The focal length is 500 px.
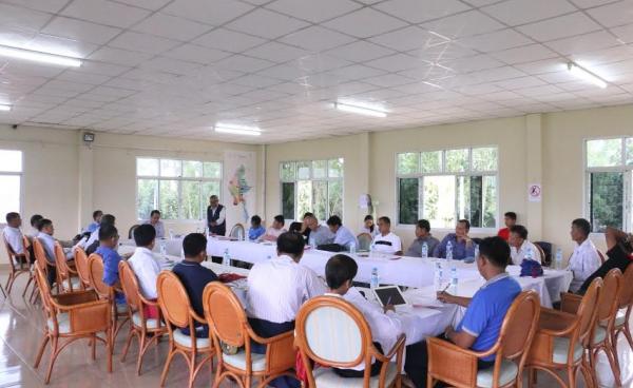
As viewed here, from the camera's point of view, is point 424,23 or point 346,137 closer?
point 424,23

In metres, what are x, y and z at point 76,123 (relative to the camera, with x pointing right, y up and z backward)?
(-4.74, 1.39, -9.89)

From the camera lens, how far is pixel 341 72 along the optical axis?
586 cm

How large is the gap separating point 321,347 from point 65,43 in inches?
158

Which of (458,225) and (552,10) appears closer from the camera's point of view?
(552,10)

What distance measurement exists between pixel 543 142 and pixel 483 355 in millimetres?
6922

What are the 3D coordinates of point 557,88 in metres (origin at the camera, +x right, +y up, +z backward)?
(3.20, 1.41, -6.64)

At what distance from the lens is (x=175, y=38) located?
4.64 m

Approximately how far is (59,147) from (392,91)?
749 centimetres

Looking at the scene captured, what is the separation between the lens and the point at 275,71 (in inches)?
229

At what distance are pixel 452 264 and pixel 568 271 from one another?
1096 millimetres

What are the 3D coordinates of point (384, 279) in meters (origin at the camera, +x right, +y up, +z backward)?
(0.73, -0.92, -5.34)

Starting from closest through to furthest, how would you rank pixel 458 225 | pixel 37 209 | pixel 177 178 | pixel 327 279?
pixel 327 279 < pixel 458 225 < pixel 37 209 < pixel 177 178

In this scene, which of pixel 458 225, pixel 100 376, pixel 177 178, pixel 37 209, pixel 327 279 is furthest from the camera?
pixel 177 178

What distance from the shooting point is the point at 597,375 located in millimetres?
3902

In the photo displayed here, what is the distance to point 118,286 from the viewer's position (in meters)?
4.21

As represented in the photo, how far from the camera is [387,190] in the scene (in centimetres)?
1073

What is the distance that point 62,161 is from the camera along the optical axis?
1064 cm

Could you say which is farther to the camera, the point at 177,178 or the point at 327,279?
the point at 177,178

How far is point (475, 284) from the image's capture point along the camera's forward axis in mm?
4086

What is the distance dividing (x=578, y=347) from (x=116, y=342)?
12.8 ft

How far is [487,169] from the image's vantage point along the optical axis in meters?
9.27

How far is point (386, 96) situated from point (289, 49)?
8.50ft
